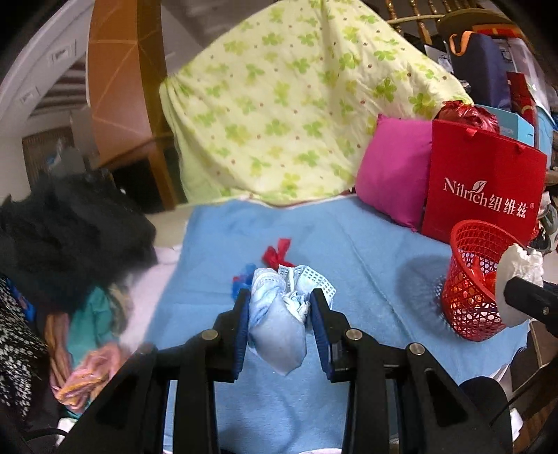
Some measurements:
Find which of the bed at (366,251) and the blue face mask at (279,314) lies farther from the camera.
the bed
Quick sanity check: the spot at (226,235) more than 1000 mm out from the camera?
no
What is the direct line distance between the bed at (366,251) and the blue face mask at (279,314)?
469 mm
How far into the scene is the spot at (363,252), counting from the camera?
516 mm
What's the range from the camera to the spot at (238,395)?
271 mm
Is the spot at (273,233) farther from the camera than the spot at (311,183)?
no
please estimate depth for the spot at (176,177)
1038 mm
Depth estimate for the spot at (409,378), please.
52 mm
